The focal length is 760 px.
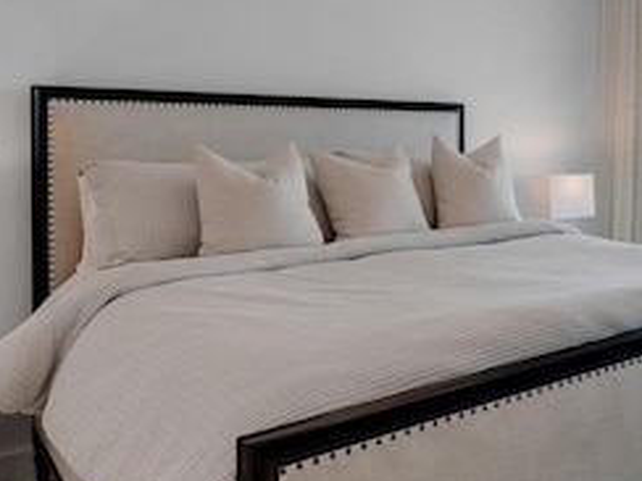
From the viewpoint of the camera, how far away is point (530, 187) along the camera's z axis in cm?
408

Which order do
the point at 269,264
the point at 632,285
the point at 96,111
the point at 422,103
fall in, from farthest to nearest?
the point at 422,103, the point at 96,111, the point at 269,264, the point at 632,285

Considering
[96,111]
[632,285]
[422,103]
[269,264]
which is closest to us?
[632,285]

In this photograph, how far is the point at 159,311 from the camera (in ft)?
7.03

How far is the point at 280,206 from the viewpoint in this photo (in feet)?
9.41

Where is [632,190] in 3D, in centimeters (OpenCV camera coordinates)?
(192, -30, 438)

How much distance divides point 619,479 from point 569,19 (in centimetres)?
351

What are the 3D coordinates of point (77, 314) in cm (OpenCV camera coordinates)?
(-66, 19, 244)

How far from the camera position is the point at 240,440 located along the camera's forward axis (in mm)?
1254

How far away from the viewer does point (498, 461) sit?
1.44 m

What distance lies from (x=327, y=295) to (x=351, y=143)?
163 cm

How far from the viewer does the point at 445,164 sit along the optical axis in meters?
3.44

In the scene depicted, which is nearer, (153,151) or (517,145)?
(153,151)

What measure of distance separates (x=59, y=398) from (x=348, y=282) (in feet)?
2.63

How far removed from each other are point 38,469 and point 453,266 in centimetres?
177

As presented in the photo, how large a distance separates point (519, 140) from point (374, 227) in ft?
5.39

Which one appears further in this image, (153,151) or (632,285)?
(153,151)

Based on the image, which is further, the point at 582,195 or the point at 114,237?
the point at 582,195

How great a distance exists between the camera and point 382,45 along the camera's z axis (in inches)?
149

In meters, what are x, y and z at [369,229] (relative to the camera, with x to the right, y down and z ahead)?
(0.21, -0.05, 3.09)

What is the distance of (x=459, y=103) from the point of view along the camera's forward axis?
4.05 metres

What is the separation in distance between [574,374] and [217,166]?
1.70 meters

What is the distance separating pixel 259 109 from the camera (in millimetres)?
3433
